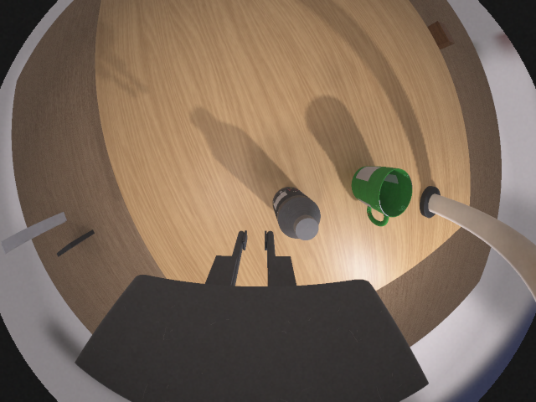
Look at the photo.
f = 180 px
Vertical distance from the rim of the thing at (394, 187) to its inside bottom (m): 0.092m
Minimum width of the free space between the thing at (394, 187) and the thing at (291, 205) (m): 0.101m
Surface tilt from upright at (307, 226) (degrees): 90°
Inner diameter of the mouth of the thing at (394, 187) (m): 0.082m
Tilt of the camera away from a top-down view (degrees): 14°
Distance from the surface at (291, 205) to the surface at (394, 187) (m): 0.233m
